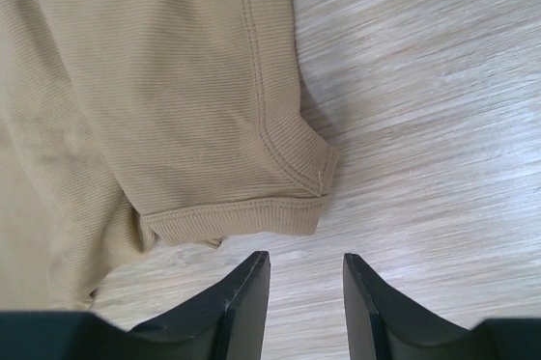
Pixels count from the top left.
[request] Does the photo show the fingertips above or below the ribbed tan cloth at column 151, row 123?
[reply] below
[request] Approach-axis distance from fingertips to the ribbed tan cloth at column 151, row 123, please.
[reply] roughly 2.9 in
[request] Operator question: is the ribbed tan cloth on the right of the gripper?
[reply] no
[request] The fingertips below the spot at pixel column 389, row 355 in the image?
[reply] no
